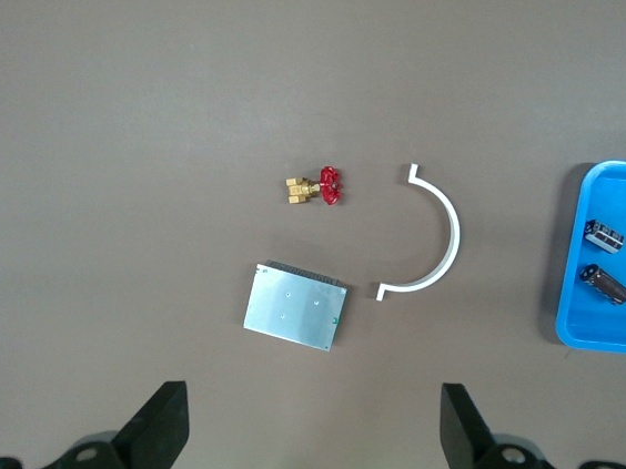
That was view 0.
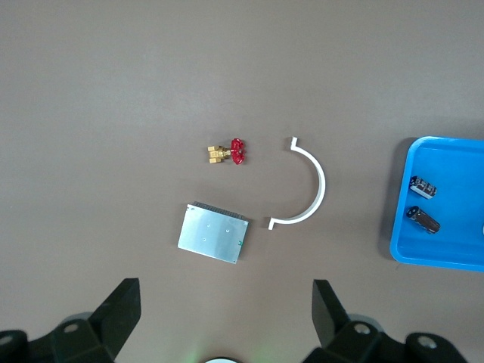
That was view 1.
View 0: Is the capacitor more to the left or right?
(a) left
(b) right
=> b
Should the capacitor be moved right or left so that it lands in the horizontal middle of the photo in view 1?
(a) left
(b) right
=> a
